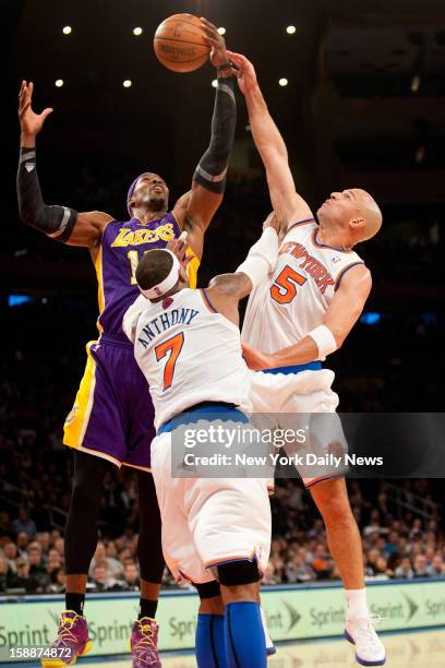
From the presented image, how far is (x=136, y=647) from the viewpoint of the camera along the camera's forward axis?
5.44 metres

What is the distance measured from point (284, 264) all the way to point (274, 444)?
117 cm

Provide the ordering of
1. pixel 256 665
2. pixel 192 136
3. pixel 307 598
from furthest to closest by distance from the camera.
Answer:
pixel 192 136, pixel 307 598, pixel 256 665

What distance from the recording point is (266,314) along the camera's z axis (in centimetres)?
568

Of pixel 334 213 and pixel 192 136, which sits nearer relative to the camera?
pixel 334 213

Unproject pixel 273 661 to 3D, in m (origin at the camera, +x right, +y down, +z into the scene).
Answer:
(0.43, 2.81, 7.67)

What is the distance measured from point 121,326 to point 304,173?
1745 cm

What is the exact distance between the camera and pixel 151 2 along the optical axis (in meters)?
16.0

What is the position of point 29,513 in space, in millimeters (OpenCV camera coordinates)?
(-3209, 2991, 14914)

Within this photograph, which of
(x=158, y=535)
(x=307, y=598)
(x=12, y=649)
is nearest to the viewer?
(x=158, y=535)

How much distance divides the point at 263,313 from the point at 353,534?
1470mm

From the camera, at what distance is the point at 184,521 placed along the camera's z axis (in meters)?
4.53

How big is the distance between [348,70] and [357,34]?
4.30 ft

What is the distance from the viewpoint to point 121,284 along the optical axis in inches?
225

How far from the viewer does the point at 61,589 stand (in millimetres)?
10484

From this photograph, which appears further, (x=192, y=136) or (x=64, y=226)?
(x=192, y=136)

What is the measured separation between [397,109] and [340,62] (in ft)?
6.10

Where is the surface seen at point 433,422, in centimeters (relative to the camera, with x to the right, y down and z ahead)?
(522, 220, 2211)

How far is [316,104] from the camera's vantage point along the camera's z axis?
882 inches

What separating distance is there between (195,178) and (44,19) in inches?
509

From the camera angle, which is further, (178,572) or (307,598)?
(307,598)

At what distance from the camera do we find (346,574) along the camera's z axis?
5.42m

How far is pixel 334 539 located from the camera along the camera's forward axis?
17.8ft
